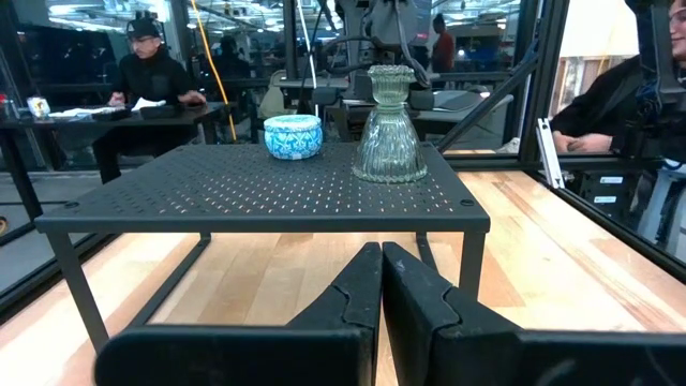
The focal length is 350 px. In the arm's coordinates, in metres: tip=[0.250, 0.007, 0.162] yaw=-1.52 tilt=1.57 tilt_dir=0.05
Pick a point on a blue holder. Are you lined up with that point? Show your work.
Blue holder: pixel (293, 136)
Going straight down, the gripper lands: below the image
Gap right in the image ≈ -0.068 m
Gap up in the image ≈ 0.275 m
Image right, in the arm's axes = (cos(yaw), sin(yaw)) = (cos(-1.52), sin(-1.52)) = (0.051, -0.999)
Image up, in the arm's axes = (-sin(yaw), cos(yaw)) = (0.999, 0.051)
Move = gap right × image right + gap up × image up = -0.068 × (0.051, -0.999) + 0.275 × (0.999, 0.051) = (0.271, 0.082) m
New position = tip + move = (0.250, 0.007) + (0.271, 0.082) = (0.521, 0.089) m
Length of the move = √(0.271² + 0.082²) = 0.283 m
Lined up (within 0.02 m)? 0.283 ≥ 0.02, so no
